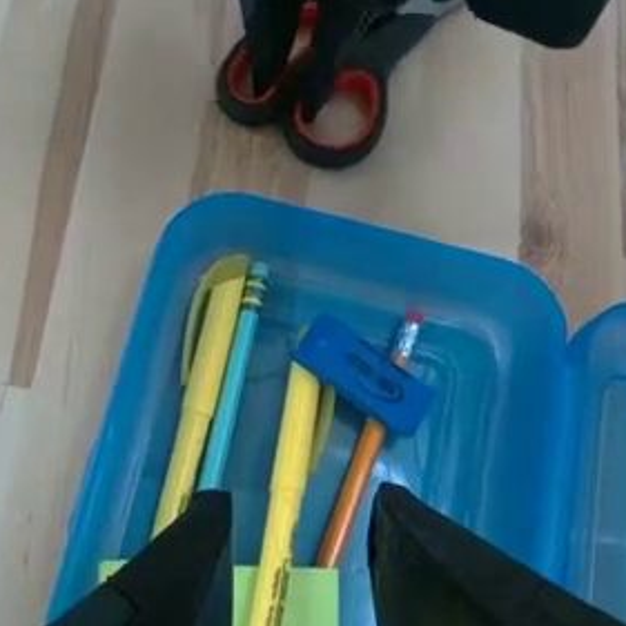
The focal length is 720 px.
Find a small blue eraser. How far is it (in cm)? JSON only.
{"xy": [362, 370], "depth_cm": 25.2}
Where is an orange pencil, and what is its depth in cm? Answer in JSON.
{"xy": [355, 488], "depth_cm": 25.2}
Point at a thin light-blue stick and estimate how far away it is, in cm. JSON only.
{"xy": [230, 388], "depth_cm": 25.6}
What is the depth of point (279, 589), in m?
0.23
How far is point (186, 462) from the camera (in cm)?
24.8
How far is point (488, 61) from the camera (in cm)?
31.6
